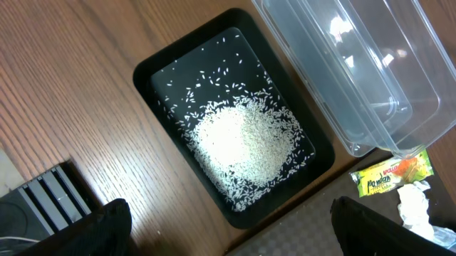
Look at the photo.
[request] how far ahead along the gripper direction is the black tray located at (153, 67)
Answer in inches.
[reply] Projected onto the approach axis, the distance from the fingertips to the black tray located at (153, 67) comes to 10.4 in.
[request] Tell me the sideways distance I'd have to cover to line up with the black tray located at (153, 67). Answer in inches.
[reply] In the left-right direction, the black tray located at (153, 67) is displaced from the claw by 4.3 in left.
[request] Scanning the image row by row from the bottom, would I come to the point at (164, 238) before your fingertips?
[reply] Yes.
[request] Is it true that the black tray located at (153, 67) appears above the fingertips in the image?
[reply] Yes.
